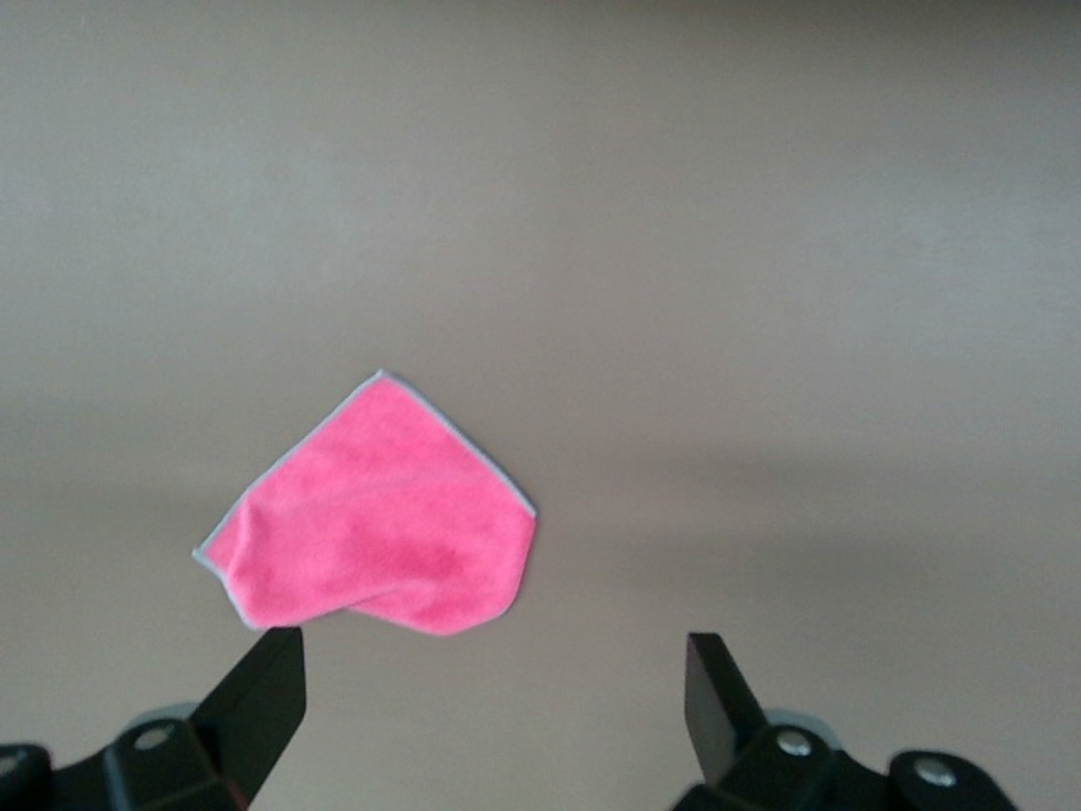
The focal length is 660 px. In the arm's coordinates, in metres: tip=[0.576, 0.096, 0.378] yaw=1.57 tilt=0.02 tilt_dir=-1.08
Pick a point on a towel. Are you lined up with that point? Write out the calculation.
Towel: at (389, 519)
Where the gripper would land: (533, 423)
Offset right in the image: about -0.122 m
Offset up in the image: about -0.080 m
Image right, in the arm's axes = (cos(yaw), sin(yaw)) = (cos(1.57), sin(1.57)) = (0.001, 1.000)
Image up, in the arm's axes = (-sin(yaw), cos(yaw)) = (-1.000, 0.001)
Move = offset right * image right + offset up * image up = -0.122 * (0.001, 1.000) + (-0.080) * (-1.000, 0.001) = (0.080, -0.122) m
Target = tip + move = (0.576, 0.096) + (0.080, -0.122) = (0.656, -0.026) m
Distance to move = sqrt(0.080^2 + (-0.122)^2) = 0.146 m
Lined up (within 0.02 m)? 0.146 >= 0.02, so no
